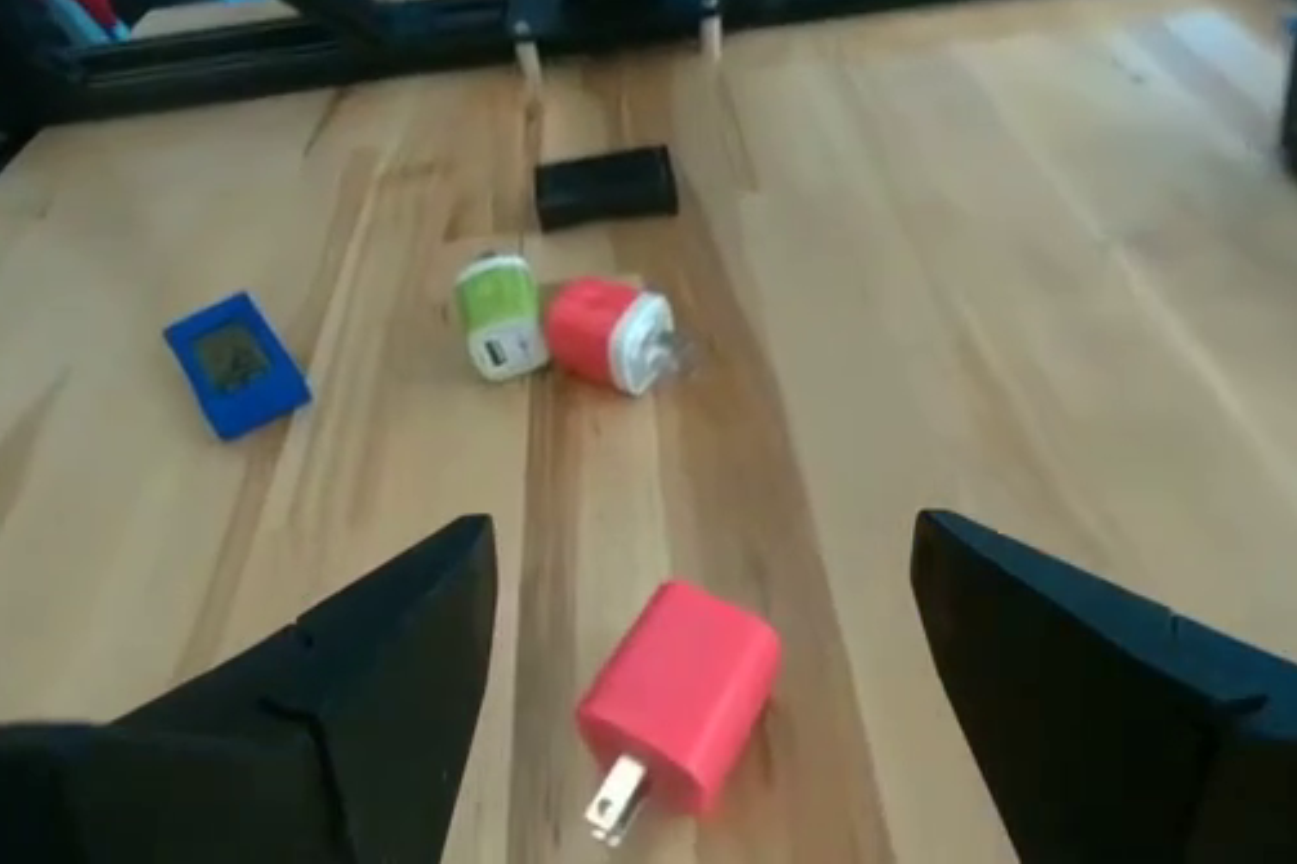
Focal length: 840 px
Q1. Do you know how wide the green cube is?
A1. approximately 2.7 centimetres

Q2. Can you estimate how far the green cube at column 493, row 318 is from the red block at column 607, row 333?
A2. approximately 4.1 centimetres

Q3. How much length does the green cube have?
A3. approximately 4.4 centimetres

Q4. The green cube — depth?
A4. approximately 28.5 centimetres

